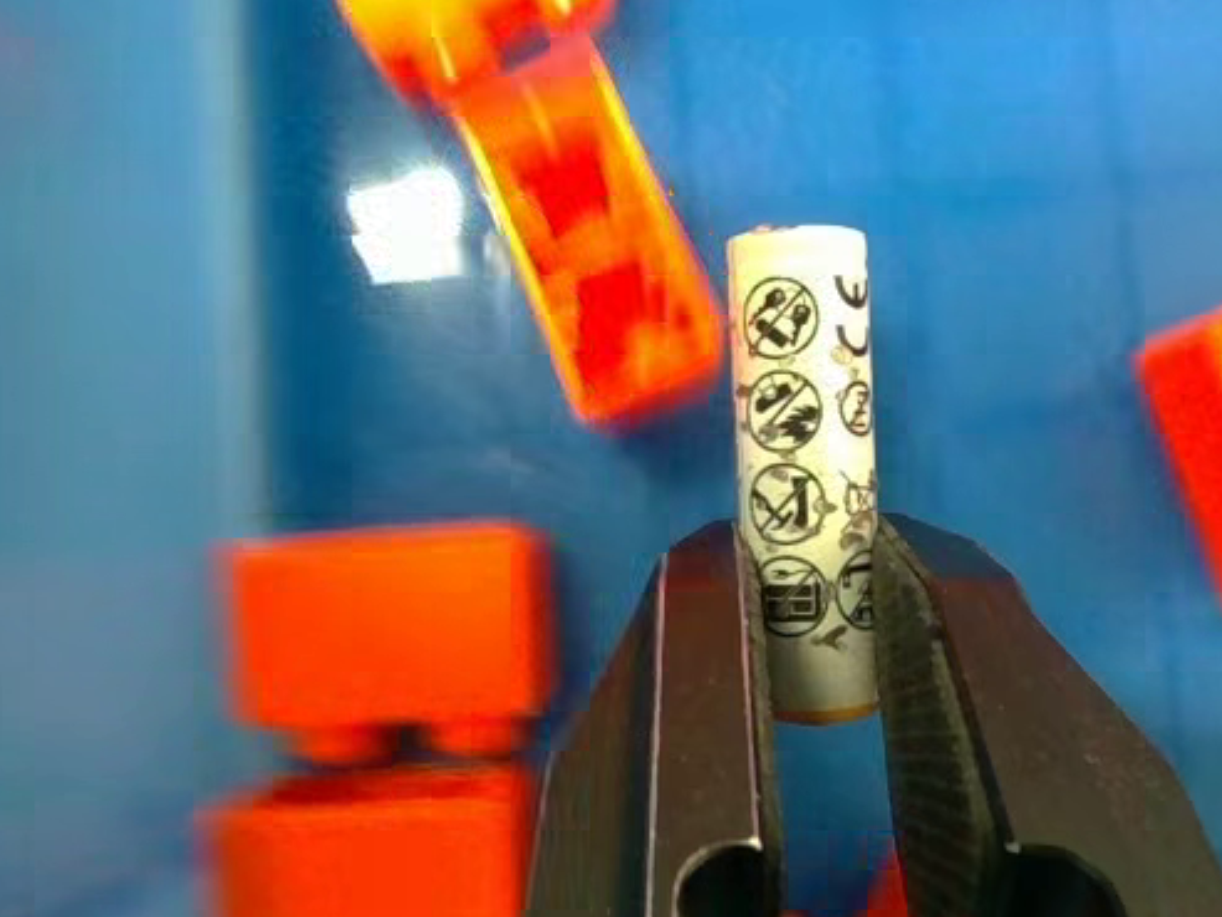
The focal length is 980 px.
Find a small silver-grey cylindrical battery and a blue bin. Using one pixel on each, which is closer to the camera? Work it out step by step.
Small silver-grey cylindrical battery: pixel (799, 281), depth ≈ 9.6 cm
Blue bin: pixel (1101, 125), depth ≈ 13.0 cm
Comparison: 9.6 < 13.0
Closer: small silver-grey cylindrical battery
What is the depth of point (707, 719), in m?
0.069
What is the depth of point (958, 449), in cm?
12.6
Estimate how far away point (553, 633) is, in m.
0.121
